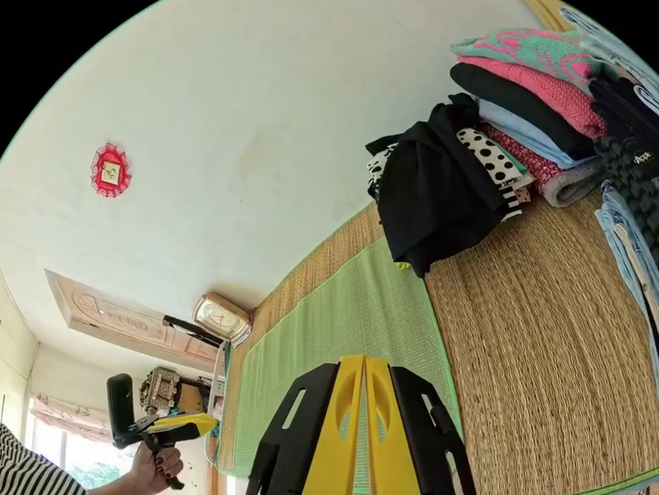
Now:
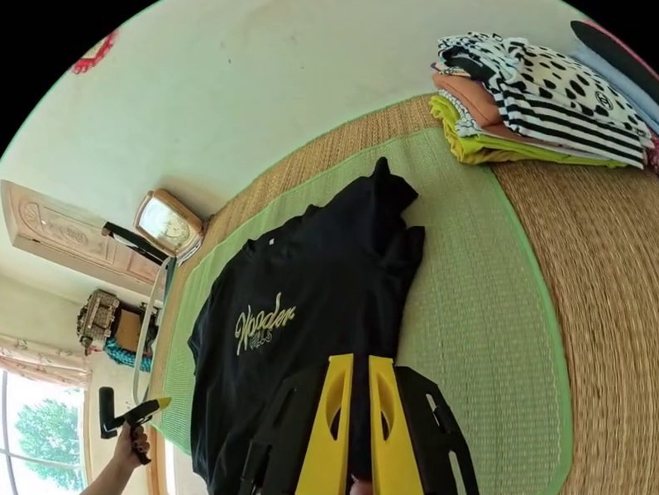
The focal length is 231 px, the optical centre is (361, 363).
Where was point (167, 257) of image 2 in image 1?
[223, 341]
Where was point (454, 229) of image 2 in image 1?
[396, 318]
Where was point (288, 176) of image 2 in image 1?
[305, 281]
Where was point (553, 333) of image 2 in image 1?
[446, 367]
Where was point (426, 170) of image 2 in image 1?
[382, 273]
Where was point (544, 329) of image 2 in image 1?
[441, 366]
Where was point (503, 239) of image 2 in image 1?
[421, 318]
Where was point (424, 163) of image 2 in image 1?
[381, 269]
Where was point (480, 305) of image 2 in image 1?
[409, 361]
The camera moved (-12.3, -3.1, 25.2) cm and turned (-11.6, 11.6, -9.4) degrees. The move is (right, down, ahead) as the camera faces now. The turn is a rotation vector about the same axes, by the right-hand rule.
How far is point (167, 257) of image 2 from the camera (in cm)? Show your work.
Same point in image 1: (223, 341)
Lens distortion: too large to triangulate
Depth by eye ≈ 92.5 cm
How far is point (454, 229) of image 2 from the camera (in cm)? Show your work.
Same point in image 1: (396, 318)
Lens distortion: too large to triangulate
Depth by eye ≈ 26.6 cm
